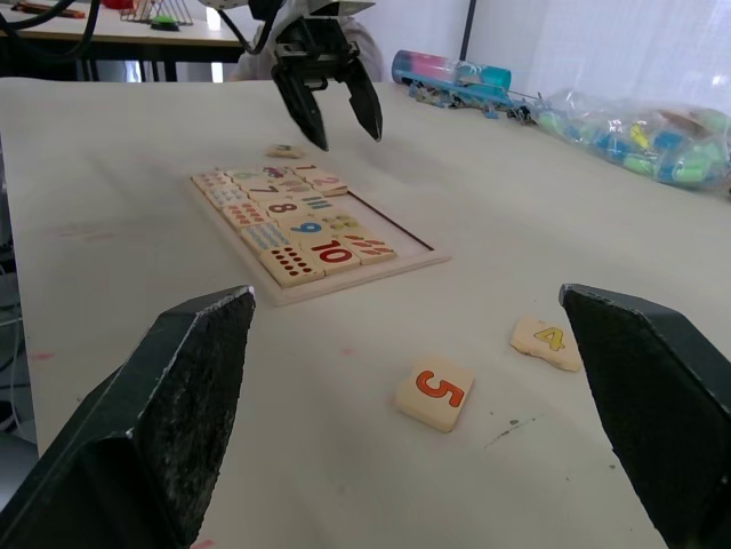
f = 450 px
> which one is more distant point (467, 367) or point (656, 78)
point (656, 78)
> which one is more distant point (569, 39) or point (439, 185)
point (569, 39)
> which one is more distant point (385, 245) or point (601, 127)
point (601, 127)
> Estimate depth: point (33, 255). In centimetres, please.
It's roughly 25.8 cm from the lens.
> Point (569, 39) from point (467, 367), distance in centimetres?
~103.0 cm
